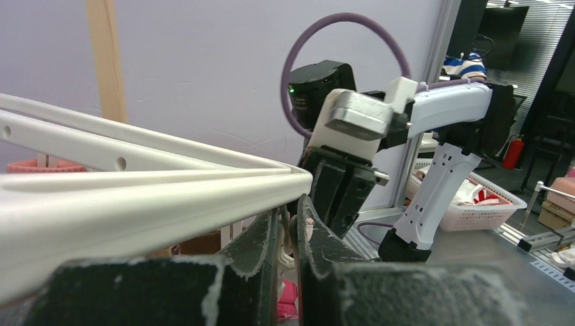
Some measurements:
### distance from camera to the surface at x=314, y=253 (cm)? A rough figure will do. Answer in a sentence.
The camera sees the surface at x=314, y=253 at a depth of 8cm.

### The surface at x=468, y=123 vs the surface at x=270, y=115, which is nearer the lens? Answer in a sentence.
Weighing the surface at x=468, y=123 against the surface at x=270, y=115 for camera distance, the nearer is the surface at x=468, y=123.

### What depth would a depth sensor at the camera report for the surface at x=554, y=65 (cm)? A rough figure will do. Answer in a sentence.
The depth of the surface at x=554, y=65 is 302cm.

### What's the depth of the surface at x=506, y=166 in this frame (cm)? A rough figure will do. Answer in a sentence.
From the lens, the surface at x=506, y=166 is about 330cm away.

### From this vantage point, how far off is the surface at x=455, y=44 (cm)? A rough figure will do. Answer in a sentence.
In this image, the depth of the surface at x=455, y=44 is roughly 87cm.

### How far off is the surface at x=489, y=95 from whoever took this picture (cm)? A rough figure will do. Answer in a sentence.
The camera is separated from the surface at x=489, y=95 by 45cm.

